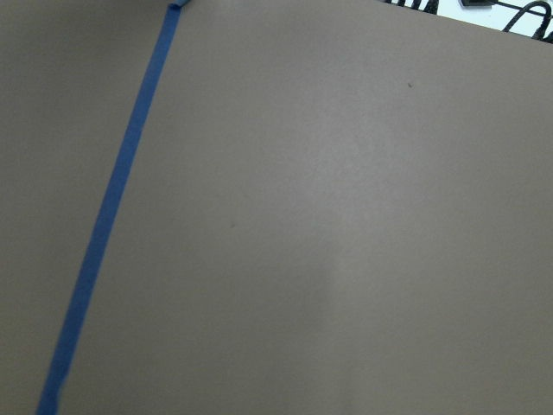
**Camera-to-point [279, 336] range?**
242 mm

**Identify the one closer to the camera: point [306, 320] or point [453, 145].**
Point [306, 320]

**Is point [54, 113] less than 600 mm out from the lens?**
Yes

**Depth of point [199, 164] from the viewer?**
272 mm

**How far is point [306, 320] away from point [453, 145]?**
177 mm

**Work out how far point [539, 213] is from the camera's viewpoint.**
299 mm

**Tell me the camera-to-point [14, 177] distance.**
251 mm

